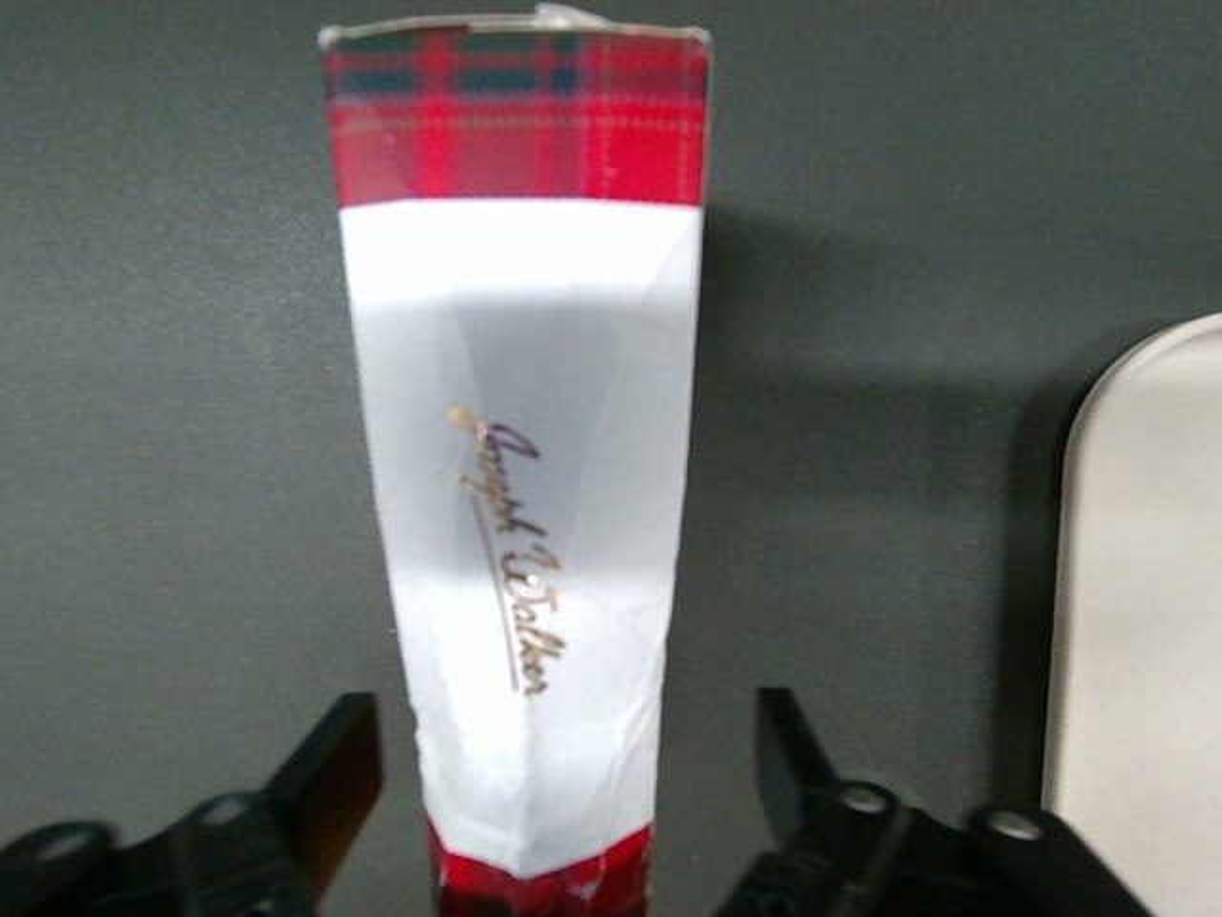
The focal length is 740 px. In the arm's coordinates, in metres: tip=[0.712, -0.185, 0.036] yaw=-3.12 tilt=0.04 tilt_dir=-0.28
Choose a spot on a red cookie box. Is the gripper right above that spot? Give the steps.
Red cookie box: pixel (518, 495)
Going straight down, the gripper lands at: (573, 649)
Offset right in the picture ≈ 0.004 m
Offset up in the picture ≈ 0.062 m
Picture right, in the arm's axes = (cos(yaw), sin(yaw)) = (cos(-3.12), sin(-3.12)) = (-1.000, -0.022)
Picture up, in the arm's axes = (-sin(yaw), cos(yaw)) = (0.022, -1.000)
Move = offset right × picture right + offset up × picture up = 0.004 × (-1.000, -0.022) + 0.062 × (0.022, -1.000) = (-0.003, -0.062) m
Target = tip + move = (0.712, -0.185) + (-0.003, -0.062) = (0.709, -0.247) m
Distance to move = √((-0.003)² + (-0.062)²) = 0.062 m
Lined up (within 0.02 m)? 0.062 ≥ 0.02, so no
